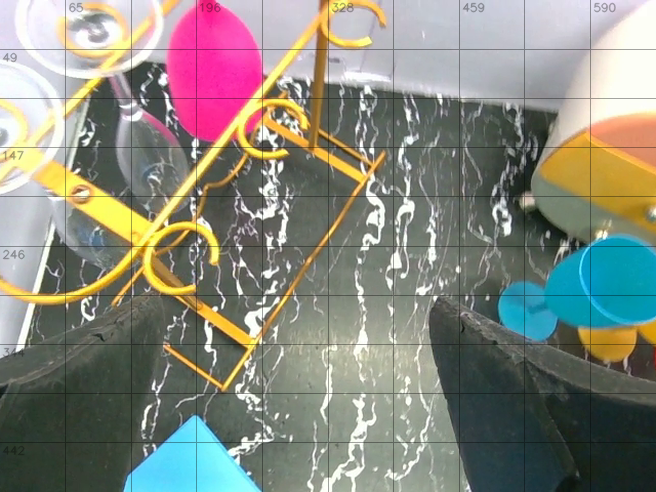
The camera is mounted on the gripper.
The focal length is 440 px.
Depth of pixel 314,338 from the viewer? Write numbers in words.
twenty inches

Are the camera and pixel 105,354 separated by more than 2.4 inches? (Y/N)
Y

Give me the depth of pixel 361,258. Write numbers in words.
twenty-two inches

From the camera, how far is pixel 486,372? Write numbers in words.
four inches

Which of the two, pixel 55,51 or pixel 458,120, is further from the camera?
pixel 458,120

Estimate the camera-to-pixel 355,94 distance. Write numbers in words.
twenty-five inches

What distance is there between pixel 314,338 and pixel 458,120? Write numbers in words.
fourteen inches

